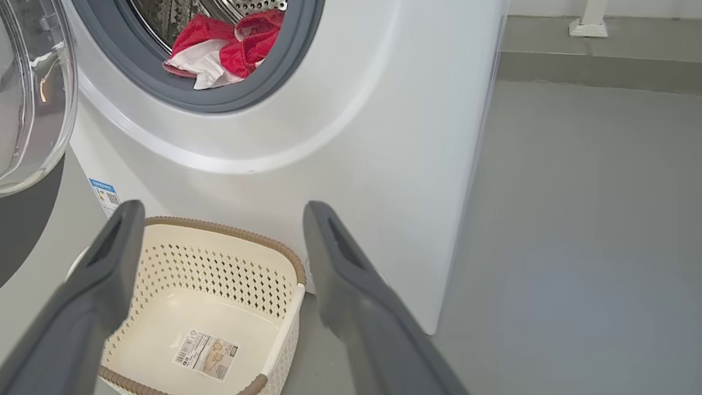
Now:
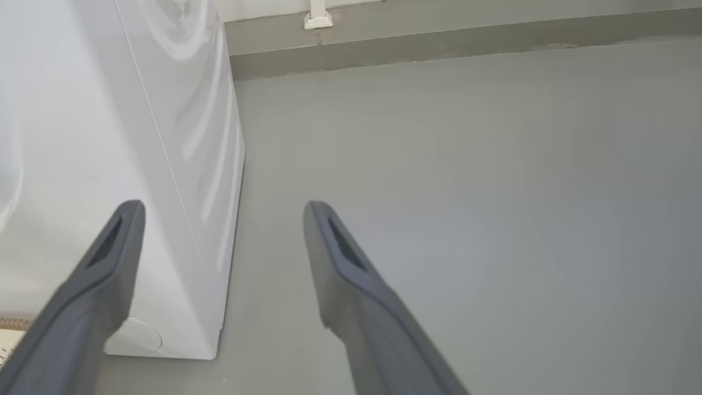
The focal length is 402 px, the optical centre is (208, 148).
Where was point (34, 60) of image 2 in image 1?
[439, 11]
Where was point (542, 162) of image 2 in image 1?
out of view
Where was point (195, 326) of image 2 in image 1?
[443, 297]
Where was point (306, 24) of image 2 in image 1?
[572, 30]
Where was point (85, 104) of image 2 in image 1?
[467, 57]
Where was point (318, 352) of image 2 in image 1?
[554, 368]
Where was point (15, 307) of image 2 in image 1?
[269, 229]
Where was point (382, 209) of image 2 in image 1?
[648, 251]
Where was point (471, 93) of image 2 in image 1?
out of view
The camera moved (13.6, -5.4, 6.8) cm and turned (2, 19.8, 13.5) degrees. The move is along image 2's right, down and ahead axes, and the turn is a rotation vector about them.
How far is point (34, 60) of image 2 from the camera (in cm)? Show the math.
Match in image 1: (439, 11)
Lens distortion: small
With the camera's turn undone = (439, 11) rotated by (-2, -19.8, -13.5) degrees = (248, 11)
Parallax in x = 248 − 34 = 214 px
Pixels from centre = 248 − 208 = 40 px
Depth = (focal length × move right − pixels from centre × move ahead) ÷ parallax = (402 × 13.6 − 40 × 6.8) ÷ 214 = (5467.2 − 272) ÷ 214 = 5195.2 ÷ 214 = 24.3 cm
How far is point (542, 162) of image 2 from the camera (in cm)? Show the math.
Match in image 1: out of view, so can't triangulate
Depth by eye ≈ 61.8 cm
